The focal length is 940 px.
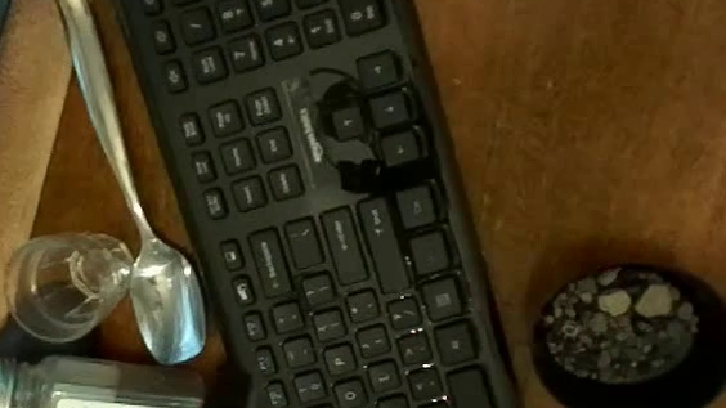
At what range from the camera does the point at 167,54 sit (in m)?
0.469

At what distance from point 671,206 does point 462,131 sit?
10.7 cm

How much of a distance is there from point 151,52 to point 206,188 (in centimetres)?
7.2

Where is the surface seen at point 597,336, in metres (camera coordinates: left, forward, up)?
(-0.116, 0.469, -0.066)

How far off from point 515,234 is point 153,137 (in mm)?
193

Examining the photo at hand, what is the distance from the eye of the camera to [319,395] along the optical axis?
476 millimetres

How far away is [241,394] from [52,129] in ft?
1.283

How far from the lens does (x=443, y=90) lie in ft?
1.557

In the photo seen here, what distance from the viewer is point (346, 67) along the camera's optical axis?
0.465 metres

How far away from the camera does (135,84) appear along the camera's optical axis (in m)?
0.493

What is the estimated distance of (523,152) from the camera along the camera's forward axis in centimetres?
47.3

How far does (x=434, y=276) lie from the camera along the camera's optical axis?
471mm

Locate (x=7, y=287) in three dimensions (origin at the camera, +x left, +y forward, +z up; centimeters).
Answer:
(19.6, 51.2, -4.6)

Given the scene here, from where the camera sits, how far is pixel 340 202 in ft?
1.544

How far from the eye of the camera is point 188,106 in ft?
1.547

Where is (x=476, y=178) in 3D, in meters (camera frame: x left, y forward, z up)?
(-0.056, 0.477, 0.012)

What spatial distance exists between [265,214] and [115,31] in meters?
0.123

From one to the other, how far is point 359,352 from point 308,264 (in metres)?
0.052
